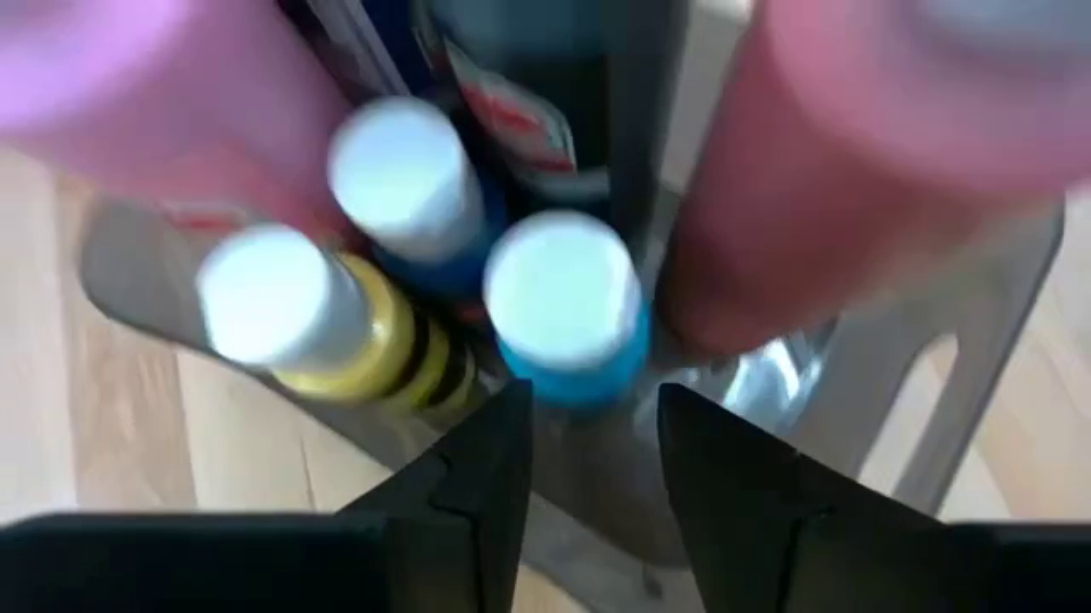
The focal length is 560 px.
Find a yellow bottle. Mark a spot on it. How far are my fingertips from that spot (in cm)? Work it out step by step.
Where the fingertips would meet: pixel (600, 403), depth ≈ 10.9 cm
Yellow bottle: pixel (312, 320), depth ≈ 10.2 cm
Ahead = object depth - fingertip depth = 10.2 - 10.9 = -0.7 cm
Right of the fingertips ≈ -5.4 cm
Down from the fingertips ≈ -1.6 cm
Total distance = sqrt(ahead^2 + right^2 + down^2) = sqrt((-0.7)^2 + (-5.4)^2 + (-1.6)^2) = 5.7 cm
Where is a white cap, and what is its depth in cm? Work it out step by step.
Pixel: (563, 283)
Edges: (534, 215), (588, 367)
Size in the image = sqrt((588 - 534)^2 + (367 - 215)^2) = 161 px
Actual size ≈ 3.1 cm
Depth = focal length * actual size / size in the image = 560 * 3.1 / 161 = 10.8 cm
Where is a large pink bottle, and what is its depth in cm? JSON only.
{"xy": [173, 99], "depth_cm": 8.1}
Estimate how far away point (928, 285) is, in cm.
19.0
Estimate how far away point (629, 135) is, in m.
0.12
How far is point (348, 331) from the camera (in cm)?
11.4
